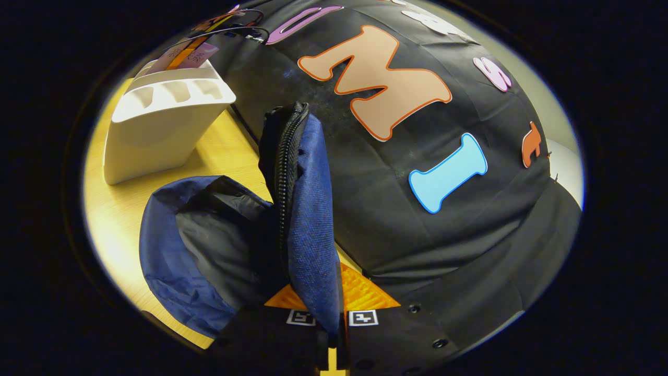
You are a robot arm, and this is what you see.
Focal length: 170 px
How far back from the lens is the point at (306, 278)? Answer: 6.7 cm.
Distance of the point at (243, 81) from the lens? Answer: 38.1 cm.
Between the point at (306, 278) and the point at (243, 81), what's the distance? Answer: 64.7 cm.
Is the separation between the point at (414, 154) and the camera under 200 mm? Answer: No.
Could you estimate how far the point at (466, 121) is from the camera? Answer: 35.9 cm.
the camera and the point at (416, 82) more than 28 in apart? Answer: No.
